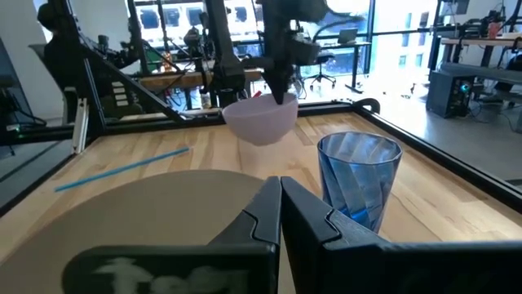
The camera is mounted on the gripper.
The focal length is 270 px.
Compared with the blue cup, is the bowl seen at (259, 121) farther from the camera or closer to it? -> Farther
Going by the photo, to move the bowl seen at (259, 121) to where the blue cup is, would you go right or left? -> Right
